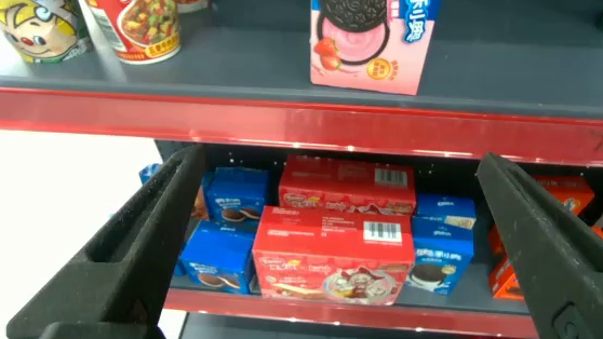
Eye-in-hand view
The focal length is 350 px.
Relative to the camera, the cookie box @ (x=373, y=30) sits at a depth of 29 centimeters.
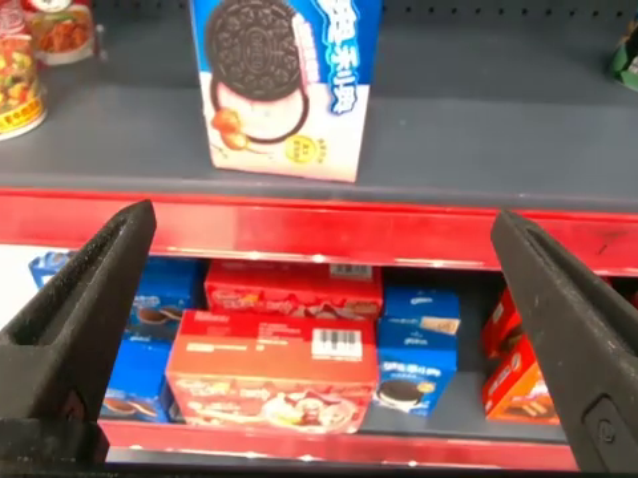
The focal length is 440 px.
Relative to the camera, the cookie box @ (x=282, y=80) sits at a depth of 24 centimeters.
